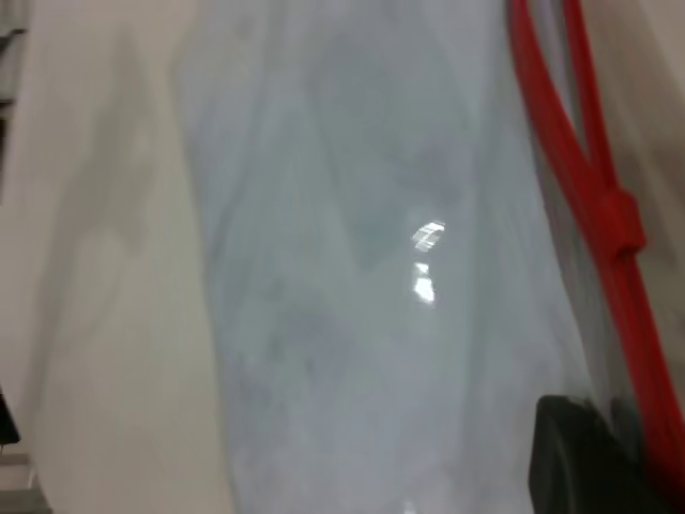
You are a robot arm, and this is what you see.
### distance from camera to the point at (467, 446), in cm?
About 19.8 cm.

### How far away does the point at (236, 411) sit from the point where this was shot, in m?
That's 0.306 m.

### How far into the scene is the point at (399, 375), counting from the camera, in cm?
Looks like 22.3 cm.

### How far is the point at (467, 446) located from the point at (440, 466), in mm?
Best guess: 13 mm.

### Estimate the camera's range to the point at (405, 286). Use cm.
That's 22.5 cm.

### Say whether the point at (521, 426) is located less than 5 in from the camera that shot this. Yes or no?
no

